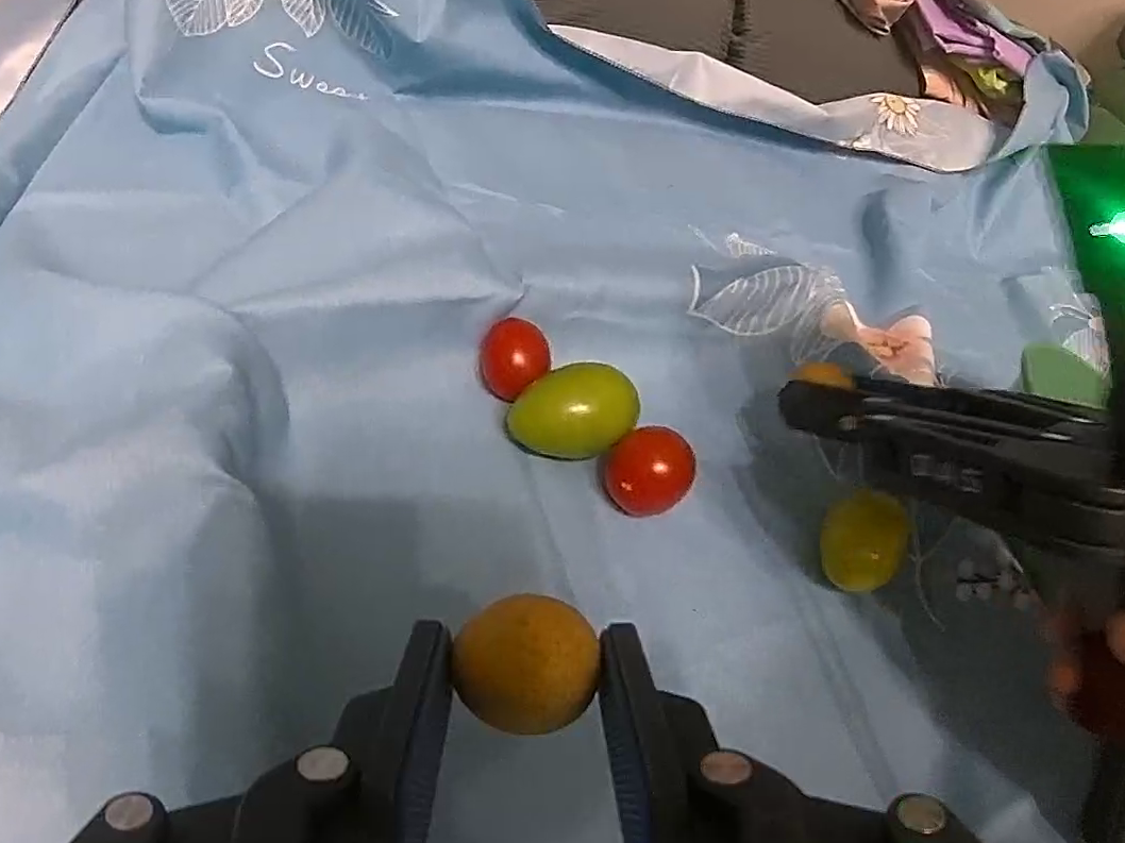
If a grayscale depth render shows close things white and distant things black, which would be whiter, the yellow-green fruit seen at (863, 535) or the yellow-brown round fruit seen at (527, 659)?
the yellow-brown round fruit

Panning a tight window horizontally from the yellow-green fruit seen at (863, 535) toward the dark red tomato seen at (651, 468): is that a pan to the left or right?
left

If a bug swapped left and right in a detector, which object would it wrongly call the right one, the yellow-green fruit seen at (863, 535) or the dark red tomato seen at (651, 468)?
the dark red tomato

